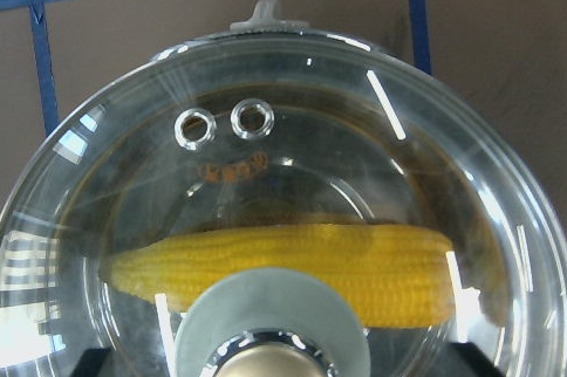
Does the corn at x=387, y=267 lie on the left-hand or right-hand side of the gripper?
Right
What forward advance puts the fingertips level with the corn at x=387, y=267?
94mm
